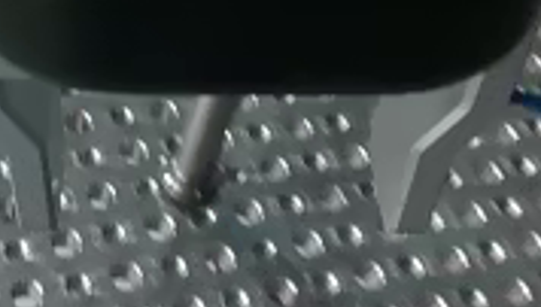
What's the depth of the point at (x=305, y=262) in this frame (meters)? Roughly is fine. Return JSON. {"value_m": 0.27}
quick check: the point at (x=183, y=107) or the point at (x=229, y=110) closer to cam? Return JSON. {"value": "point at (x=229, y=110)"}
How far into the scene is the point at (x=360, y=235), counting from the camera (meters)? Roughly is fine. Return JSON. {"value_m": 0.29}
Depth of the post at (x=199, y=153) from the viewer (meters)? Roughly is fine. Return JSON. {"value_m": 0.26}
The point at (x=305, y=262) and the post at (x=199, y=153): distance (meters)? Roughly is fine. Return JSON. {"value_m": 0.05}
Depth to the point at (x=496, y=244), please. Answer in meters. Roughly is fine. Return JSON. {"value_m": 0.30}
The point at (x=278, y=299) is how far from the camera (meters)? Roughly is fine. Return JSON. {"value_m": 0.27}
